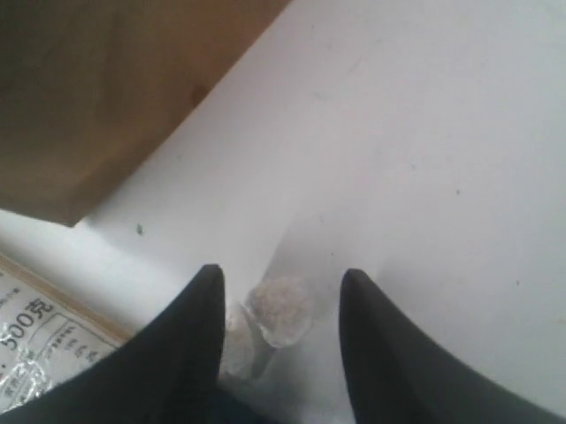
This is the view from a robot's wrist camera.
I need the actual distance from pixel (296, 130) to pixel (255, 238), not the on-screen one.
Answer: My estimate is 38 mm.
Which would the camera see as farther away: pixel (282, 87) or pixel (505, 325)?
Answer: That would be pixel (282, 87).
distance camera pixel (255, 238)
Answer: Estimated at 140 mm.
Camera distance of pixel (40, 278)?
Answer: 138 mm.
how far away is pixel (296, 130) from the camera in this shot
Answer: Roughly 145 mm.
